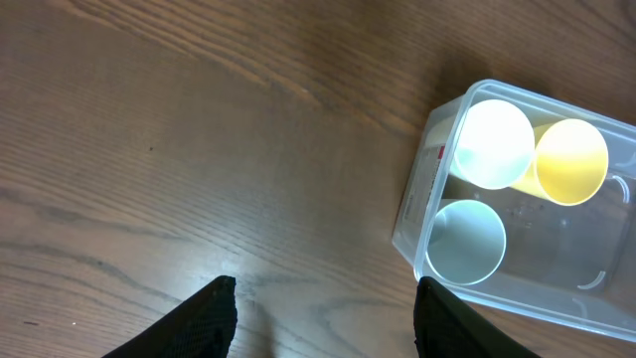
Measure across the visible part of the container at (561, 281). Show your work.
Real size: about 19.0 cm
Edges: (508, 310), (560, 101)
Size in pixels = sqrt((560 - 508)^2 + (310 - 101)^2) = 215 px
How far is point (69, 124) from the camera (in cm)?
32.1
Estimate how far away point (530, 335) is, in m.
0.400
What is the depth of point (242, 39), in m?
0.334
